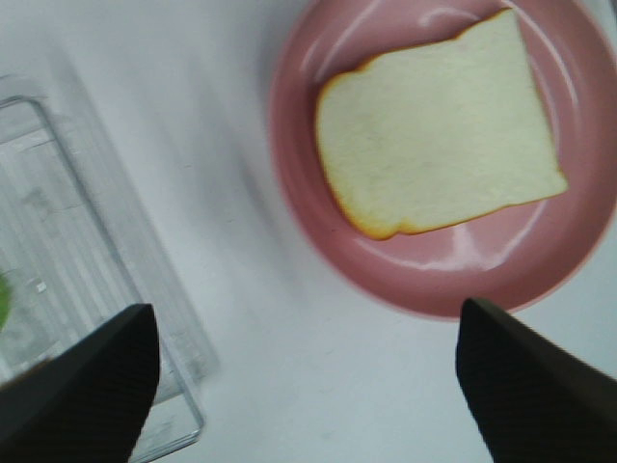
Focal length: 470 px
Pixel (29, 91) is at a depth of 26.1 centimeters.
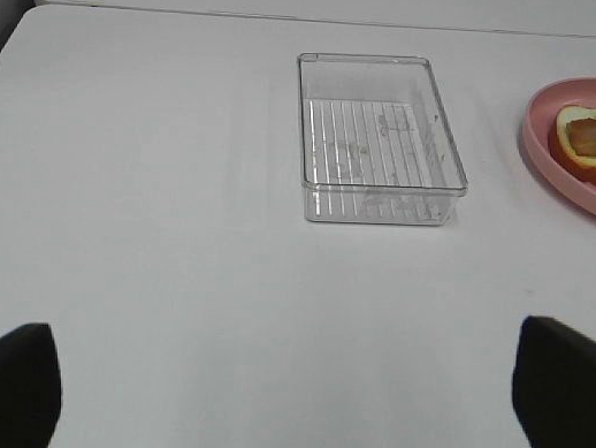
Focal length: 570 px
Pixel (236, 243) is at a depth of 45.7 centimeters.
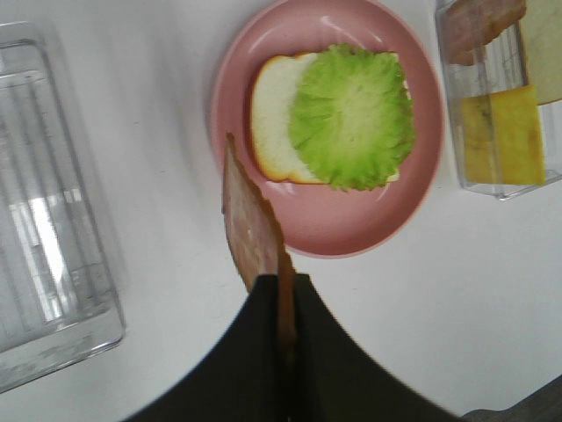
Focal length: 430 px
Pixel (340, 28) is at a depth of 35.9 centimeters.
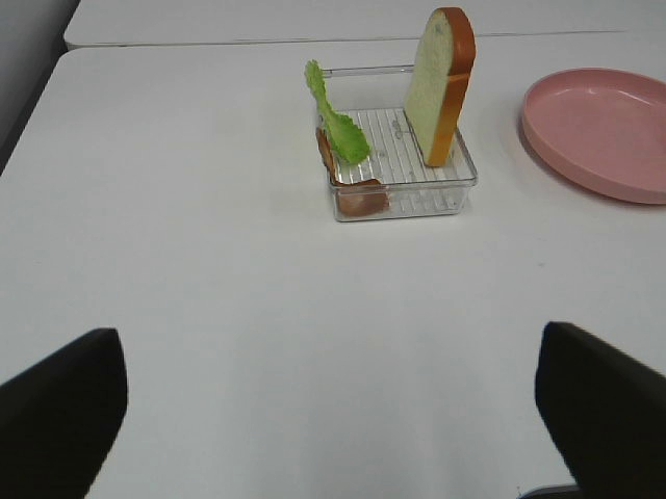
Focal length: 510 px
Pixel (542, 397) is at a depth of 12.0 centimeters.
